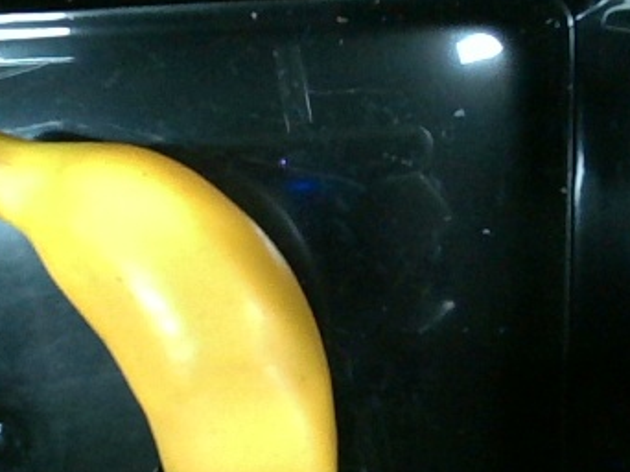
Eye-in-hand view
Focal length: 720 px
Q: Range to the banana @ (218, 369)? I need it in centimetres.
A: 12.1
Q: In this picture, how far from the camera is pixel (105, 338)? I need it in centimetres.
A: 12.8
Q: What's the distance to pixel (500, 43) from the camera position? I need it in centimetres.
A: 17.1
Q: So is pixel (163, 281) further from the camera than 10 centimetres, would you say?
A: yes
